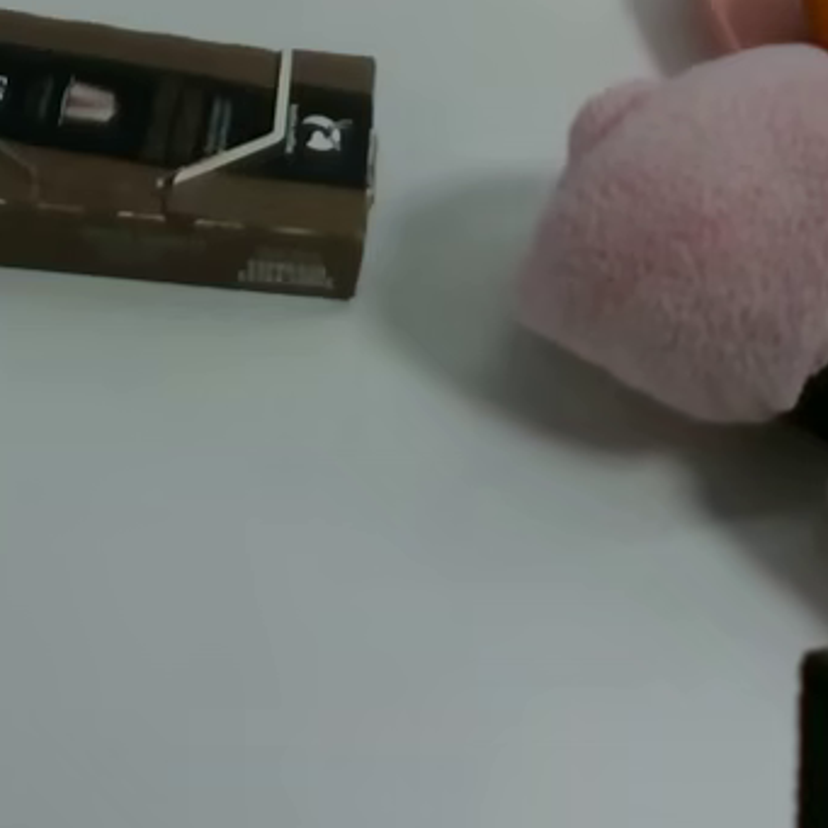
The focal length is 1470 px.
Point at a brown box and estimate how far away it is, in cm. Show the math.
Location: (8, 139)
Edges: (93, 272), (116, 30)
Apparent size = √((116 − 93)² + (272 − 30)²) = 243 px
Physical size ≈ 7.4 cm
Depth = focal length × physical size / apparent size = 1470 × 7.4 / 243 = 44.8 cm
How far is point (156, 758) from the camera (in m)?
0.370
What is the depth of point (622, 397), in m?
0.438
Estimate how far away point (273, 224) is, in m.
0.418
